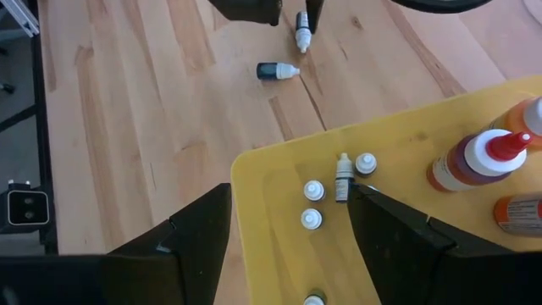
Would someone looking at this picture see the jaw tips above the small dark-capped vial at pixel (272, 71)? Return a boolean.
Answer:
false
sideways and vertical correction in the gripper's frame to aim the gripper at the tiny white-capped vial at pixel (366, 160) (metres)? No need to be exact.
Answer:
0.07 m to the right / 0.04 m down
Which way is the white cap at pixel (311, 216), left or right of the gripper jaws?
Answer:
right
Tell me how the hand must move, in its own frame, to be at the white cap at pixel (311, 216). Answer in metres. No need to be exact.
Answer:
0.02 m to the right / 0.08 m down / 0.11 m forward
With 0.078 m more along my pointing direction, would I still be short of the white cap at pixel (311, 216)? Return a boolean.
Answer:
true
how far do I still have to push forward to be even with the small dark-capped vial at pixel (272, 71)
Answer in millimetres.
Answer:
227 mm
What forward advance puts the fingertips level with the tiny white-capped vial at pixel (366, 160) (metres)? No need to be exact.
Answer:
0.12 m
